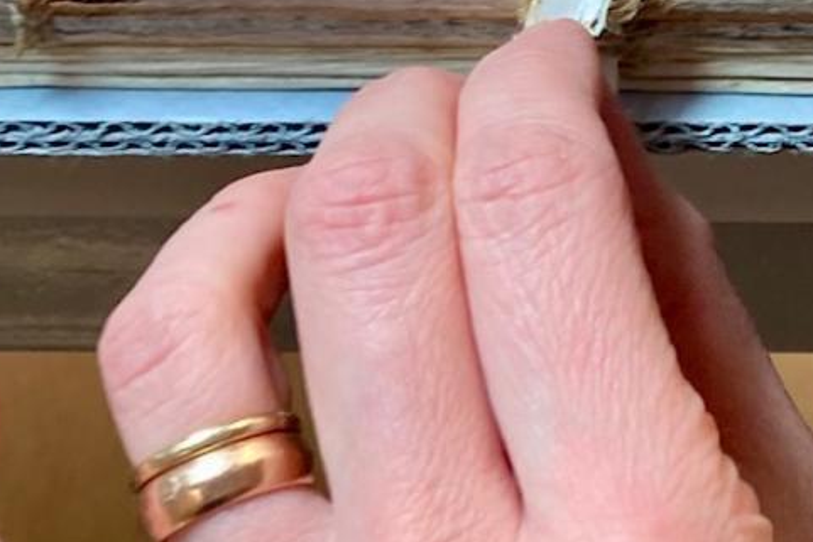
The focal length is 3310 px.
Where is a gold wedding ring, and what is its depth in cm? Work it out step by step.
Location: (220, 471)
Endpoints: (139, 504), (300, 439)
Size in the image = √((300 − 139)² + (504 − 439)²) = 174 px
True size ≈ 2.0 cm
Depth = focal length × true size / size in the image = 3310 × 2.0 / 174 = 38.0 cm
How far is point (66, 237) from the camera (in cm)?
46.3
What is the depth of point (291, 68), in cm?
43.5
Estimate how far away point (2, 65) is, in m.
0.434
